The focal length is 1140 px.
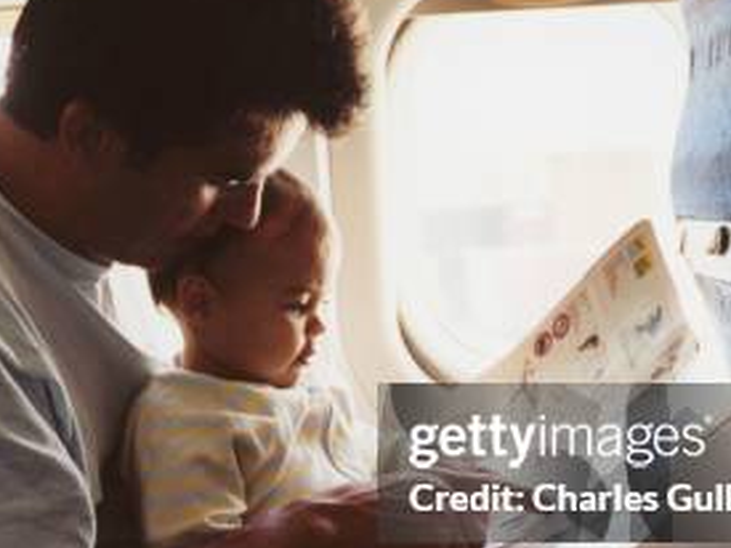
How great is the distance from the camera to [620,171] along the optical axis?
1785mm

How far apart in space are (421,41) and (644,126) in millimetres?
370

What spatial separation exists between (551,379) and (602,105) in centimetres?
67

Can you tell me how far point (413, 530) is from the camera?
3.37 feet

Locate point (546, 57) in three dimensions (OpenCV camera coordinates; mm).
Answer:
(262, -318, 1726)

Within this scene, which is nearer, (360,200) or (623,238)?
(623,238)

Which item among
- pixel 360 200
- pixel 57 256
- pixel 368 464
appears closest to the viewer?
pixel 57 256

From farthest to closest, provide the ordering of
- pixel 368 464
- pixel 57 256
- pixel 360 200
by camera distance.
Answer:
pixel 360 200 > pixel 368 464 > pixel 57 256

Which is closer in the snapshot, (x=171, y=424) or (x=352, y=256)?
(x=171, y=424)

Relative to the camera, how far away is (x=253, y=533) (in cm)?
100

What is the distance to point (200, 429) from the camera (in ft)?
3.56

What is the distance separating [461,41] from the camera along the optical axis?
169cm

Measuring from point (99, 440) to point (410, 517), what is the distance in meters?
0.30

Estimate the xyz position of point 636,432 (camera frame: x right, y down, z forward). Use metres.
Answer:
(0.27, 0.16, 1.18)

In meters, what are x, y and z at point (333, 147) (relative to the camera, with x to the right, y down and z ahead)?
(-0.05, -0.18, 1.60)

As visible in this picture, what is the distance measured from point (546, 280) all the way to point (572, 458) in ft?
2.15

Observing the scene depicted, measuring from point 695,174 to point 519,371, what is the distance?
28cm

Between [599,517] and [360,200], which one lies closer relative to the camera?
[599,517]

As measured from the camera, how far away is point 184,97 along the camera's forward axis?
1.03 metres

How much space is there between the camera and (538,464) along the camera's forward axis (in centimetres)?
119

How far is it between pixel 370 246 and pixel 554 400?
19.7 inches

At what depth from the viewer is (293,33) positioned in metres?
1.06

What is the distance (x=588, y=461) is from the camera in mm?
1161
